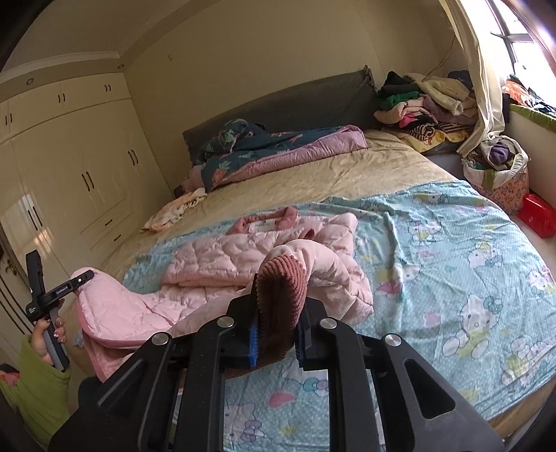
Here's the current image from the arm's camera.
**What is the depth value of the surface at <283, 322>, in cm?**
8.3

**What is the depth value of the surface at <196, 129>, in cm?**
214.1

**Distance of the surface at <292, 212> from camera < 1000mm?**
Yep.

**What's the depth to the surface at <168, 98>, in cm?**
212.1

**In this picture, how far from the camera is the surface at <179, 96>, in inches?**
82.3

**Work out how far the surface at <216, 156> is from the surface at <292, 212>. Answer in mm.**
1267

